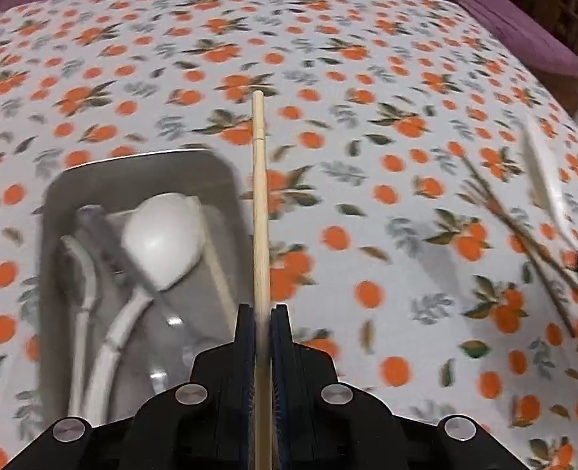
Give an estimate of the distance between the surface at (234, 257) and the white spoon @ (161, 241). Answer in a sentence.
Answer: The vector from the surface at (234, 257) to the white spoon @ (161, 241) has a length of 2.0 in.
What's the distance between the light wooden chopstick @ (260, 192) and the metal tray @ (58, 192)? Answer in a sentence.
Answer: The vector from the light wooden chopstick @ (260, 192) to the metal tray @ (58, 192) has a length of 5.9 in.
Work out how far the light wooden chopstick @ (260, 192) is from the camera's viewpoint. Answer in a sentence.
Answer: The range from the camera to the light wooden chopstick @ (260, 192) is 5.9 in.
Estimate the true distance between the surface at (54, 320) and the surface at (443, 389). Answer in a sentence.
Answer: Between the surface at (54, 320) and the surface at (443, 389), the distance is 9.6 in.
I'd like the distance from the camera to the white spoon @ (161, 241). Answer in a sentence.
Answer: The image puts the white spoon @ (161, 241) at a depth of 9.5 in.
Tell me how far into the scene the metal tray @ (58, 192) sits, measured from the camera. Answer in a sentence.
Answer: The camera sees the metal tray @ (58, 192) at a depth of 8.6 in.
